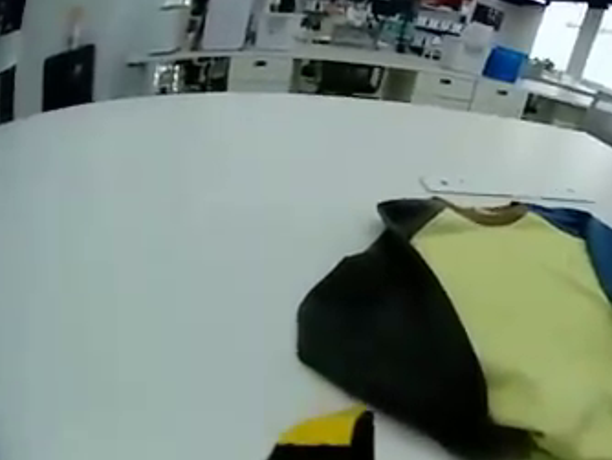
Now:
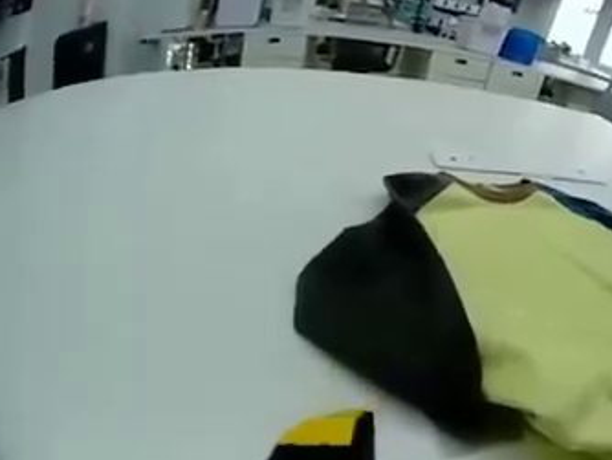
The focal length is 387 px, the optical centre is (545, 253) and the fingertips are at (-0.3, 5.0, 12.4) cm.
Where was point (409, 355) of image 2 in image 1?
[414, 380]
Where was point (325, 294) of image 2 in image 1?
[327, 323]
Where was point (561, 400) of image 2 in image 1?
[565, 418]
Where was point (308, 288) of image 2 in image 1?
[310, 318]
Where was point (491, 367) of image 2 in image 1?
[496, 390]
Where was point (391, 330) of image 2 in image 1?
[395, 357]
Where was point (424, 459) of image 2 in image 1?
out of view
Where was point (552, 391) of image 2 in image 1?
[556, 410]
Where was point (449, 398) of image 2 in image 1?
[457, 421]
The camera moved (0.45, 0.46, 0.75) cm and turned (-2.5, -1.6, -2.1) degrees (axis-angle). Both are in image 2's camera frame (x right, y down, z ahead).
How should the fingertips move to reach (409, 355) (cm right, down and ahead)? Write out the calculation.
Same point in image 1: (414, 380)
Lens distortion: large, but it mostly cancels out here
With the camera's turn undone = (414, 380) rotated by (2.5, 1.6, 2.1) degrees = (423, 356)
Shift in x = 423 - 409 = 14 px
Pixels from centre = 423 - 545 = -122 px
Depth = (focal length × move right - pixels from centre × move ahead) / shift = (387 × 0.45 - (-122) × 0.75) / 14 = (174.15 - (-91.5)) / 14 = 265.65 / 14 = 19.0 cm
Right of the camera ≈ -7.2 cm
Down from the camera ≈ 5.3 cm
Offset = (right, down, depth) - fingertips = (-7.2, 5.3, 19.0) - (-0.3, 5.0, 12.4) = (-6.9, 0.3, 6.6) cm
If I closed now, would that point be between the fingertips? no
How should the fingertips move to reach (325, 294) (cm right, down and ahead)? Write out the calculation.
Same point in image 1: (327, 323)
Lens distortion: large, but it mostly cancels out here
With the camera's turn undone = (327, 323) rotated by (2.5, 1.6, 2.1) degrees = (340, 297)
Shift in x = 340 - 325 = 15 px
Pixels from centre = 340 - 545 = -205 px
Depth = (focal length × move right - pixels from centre × move ahead) / shift = (387 × 0.45 - (-205) × 0.75) / 15 = (174.15 - (-153.75)) / 15 = 327.9 / 15 = 21.9 cm
Right of the camera ≈ -14.2 cm
Down from the camera ≈ 2.6 cm
Offset = (right, down, depth) - fingertips = (-14.2, 2.6, 21.9) - (-0.3, 5.0, 12.4) = (-13.9, -2.4, 9.5) cm
If I closed now, would that point be between the fingertips? no
